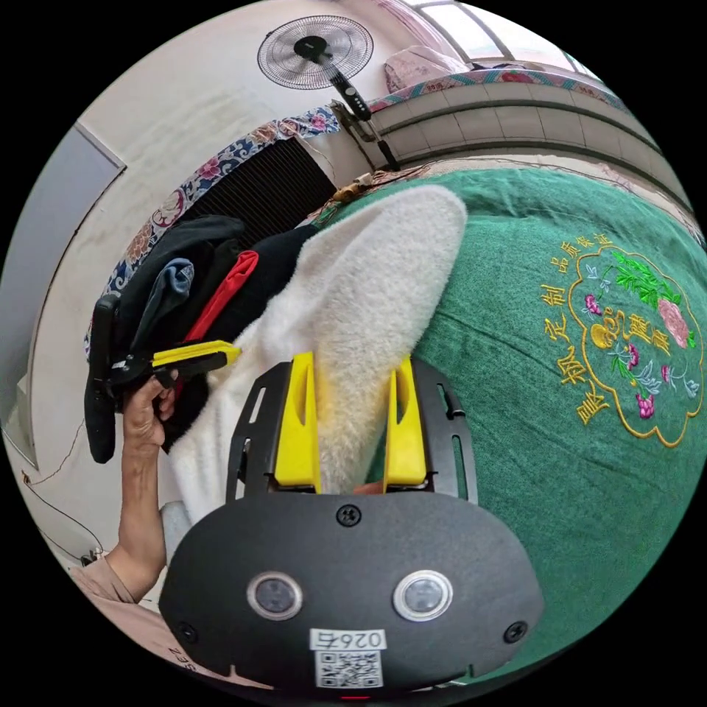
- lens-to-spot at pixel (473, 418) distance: 5 inches
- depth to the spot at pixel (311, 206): 33 inches
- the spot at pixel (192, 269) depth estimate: 9 inches
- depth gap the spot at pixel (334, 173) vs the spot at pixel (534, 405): 30 inches
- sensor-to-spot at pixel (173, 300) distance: 9 inches
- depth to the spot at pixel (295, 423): 3 inches
